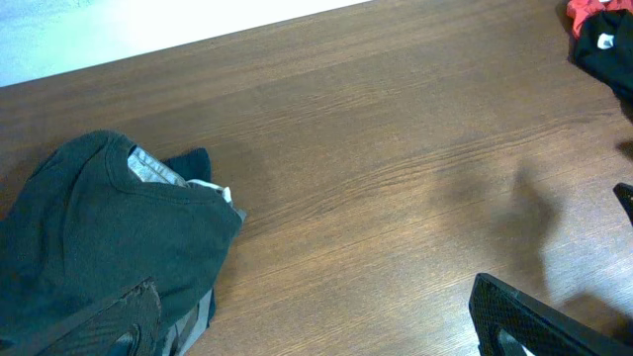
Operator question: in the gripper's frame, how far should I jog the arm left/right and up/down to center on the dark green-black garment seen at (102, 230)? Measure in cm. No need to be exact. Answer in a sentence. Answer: Move the gripper 24 centimetres left and 14 centimetres down.
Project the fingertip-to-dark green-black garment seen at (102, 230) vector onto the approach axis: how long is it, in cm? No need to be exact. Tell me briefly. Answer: Roughly 22 centimetres.
